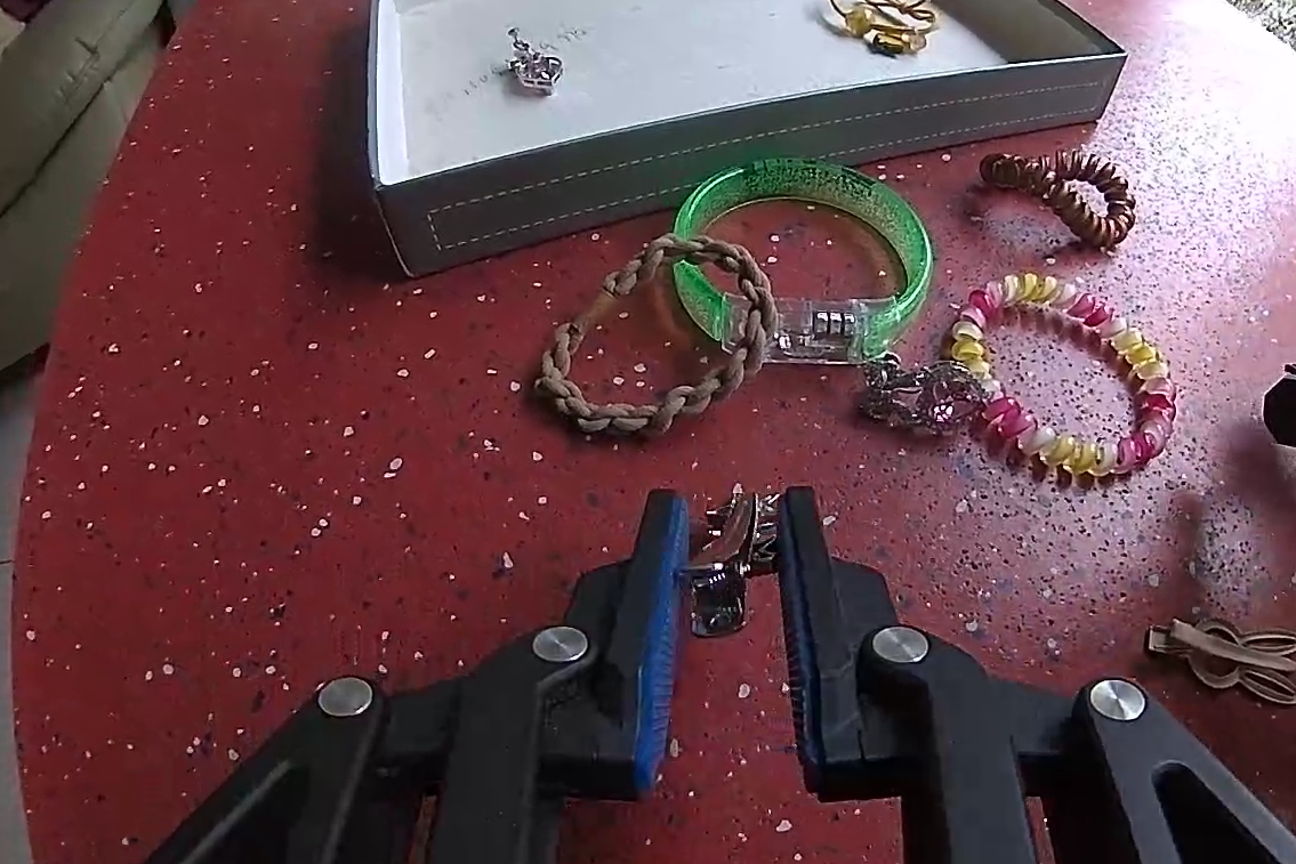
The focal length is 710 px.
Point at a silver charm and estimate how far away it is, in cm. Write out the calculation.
Location: (931, 401)
Edges: (864, 387), (984, 403)
Apparent size = √((984 - 864)² + (403 - 387)²) = 121 px
Actual size ≈ 3.1 cm
Distance from the camera = focal length × actual size / apparent size = 710 × 3.1 / 121 = 18.2 cm
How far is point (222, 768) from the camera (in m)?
0.106
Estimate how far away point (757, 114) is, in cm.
20.2
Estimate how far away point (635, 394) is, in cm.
17.7
